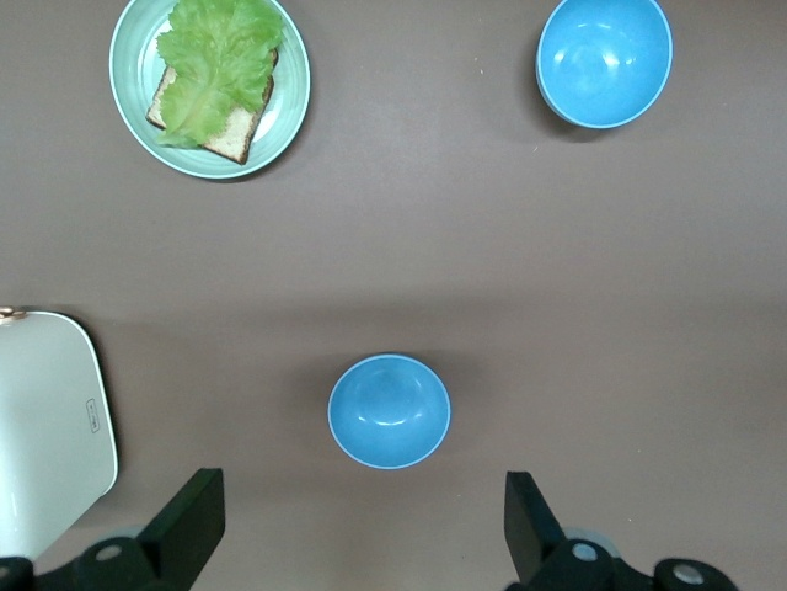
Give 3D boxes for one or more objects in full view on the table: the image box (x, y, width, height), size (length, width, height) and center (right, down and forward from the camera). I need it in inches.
- blue bowl: [328, 353, 123, 116]; [5.2, 4.8, 1.8]; [-0.2, 5.1, 21.7] in

